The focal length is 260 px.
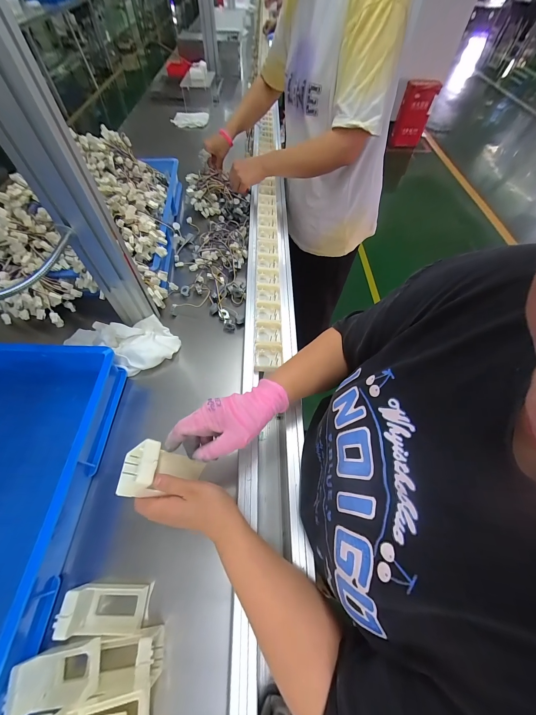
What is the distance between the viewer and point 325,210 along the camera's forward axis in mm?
815

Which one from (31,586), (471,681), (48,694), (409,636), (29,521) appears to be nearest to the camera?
(471,681)

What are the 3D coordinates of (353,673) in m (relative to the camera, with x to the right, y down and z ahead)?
(0.066, 0.245, 0.204)

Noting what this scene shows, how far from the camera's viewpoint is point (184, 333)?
712mm

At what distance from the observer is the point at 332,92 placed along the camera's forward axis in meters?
0.611

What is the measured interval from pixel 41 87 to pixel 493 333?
0.559 meters

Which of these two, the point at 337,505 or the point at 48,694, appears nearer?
the point at 337,505

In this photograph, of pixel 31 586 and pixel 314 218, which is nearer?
pixel 31 586

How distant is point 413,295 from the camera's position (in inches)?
10.55

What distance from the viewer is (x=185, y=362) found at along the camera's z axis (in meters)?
0.698

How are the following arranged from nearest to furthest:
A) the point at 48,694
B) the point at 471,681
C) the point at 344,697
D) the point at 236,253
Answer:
the point at 471,681, the point at 344,697, the point at 48,694, the point at 236,253

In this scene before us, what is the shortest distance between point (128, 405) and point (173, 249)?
1.751 ft

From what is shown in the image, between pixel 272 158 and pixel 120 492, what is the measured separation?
2.542 feet

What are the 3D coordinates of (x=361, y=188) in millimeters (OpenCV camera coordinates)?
(279, -507, 790)

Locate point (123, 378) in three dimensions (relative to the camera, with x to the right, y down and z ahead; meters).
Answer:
(-0.328, 0.047, 0.596)

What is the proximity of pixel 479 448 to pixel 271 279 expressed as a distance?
1.630 feet

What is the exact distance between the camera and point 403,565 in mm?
187

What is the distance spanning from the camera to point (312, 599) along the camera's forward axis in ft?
0.903

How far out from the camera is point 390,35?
0.498 m

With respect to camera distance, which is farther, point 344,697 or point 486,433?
point 344,697

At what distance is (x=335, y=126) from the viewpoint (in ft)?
1.955

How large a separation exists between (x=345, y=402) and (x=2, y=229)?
2.614 feet

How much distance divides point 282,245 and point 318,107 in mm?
353
